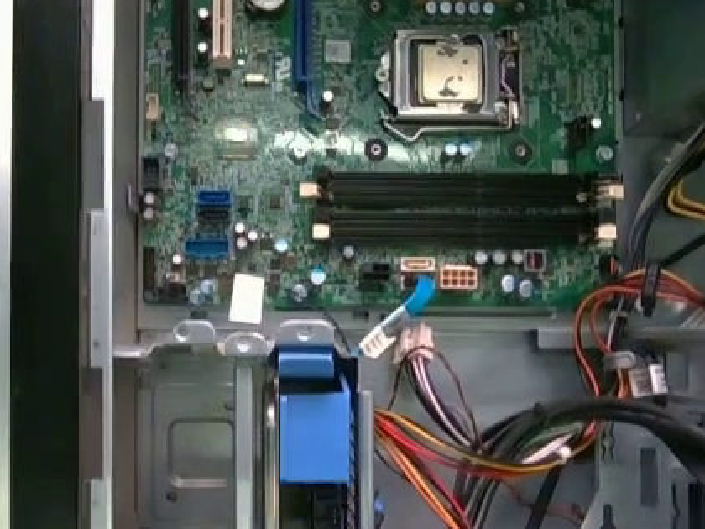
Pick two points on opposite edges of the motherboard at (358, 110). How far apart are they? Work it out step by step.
Actual span ≈ 24.8 cm
Opposite edges: (143, 110), (616, 110)
Span in pixels = 616 − 143 = 473 px
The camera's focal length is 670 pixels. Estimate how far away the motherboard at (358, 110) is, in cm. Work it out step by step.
Distance = focal length × actual span ÷ span in pixels = 670 × 24.8 ÷ 473 = 35.1 cm
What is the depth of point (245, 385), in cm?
20.6
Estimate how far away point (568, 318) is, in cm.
35.3
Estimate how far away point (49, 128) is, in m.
0.18
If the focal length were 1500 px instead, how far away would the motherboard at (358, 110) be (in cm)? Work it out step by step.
Distance = focal length × actual span ÷ span in pixels = 1500 × 24.8 ÷ 473 = 78.6 cm
